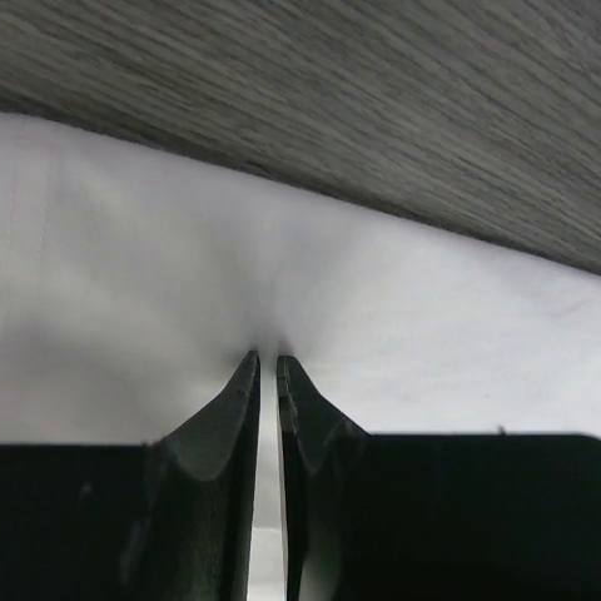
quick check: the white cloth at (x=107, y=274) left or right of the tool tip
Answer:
Left.
